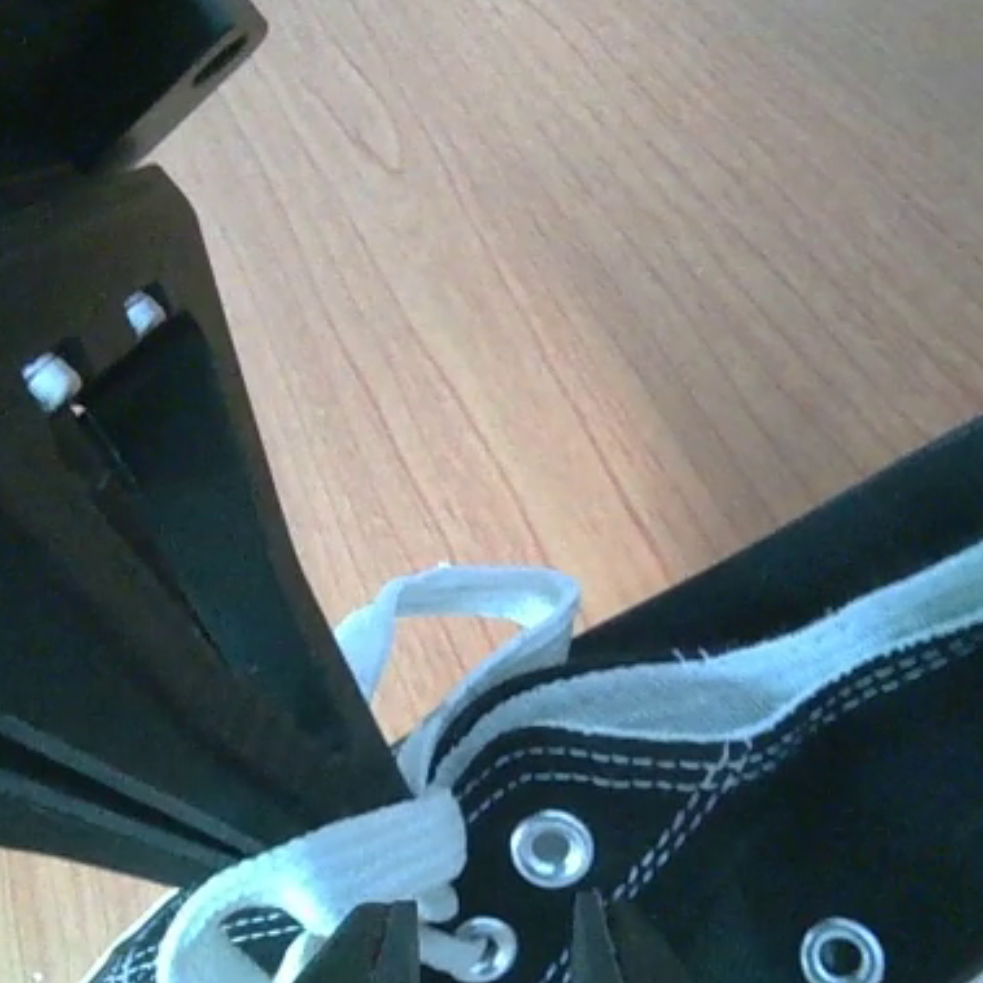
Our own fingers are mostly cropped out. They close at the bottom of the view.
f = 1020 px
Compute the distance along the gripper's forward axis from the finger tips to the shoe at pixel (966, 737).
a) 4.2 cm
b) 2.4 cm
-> b) 2.4 cm
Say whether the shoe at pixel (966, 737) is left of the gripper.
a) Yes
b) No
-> b) No
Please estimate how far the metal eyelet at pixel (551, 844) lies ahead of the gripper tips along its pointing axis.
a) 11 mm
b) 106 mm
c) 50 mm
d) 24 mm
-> d) 24 mm
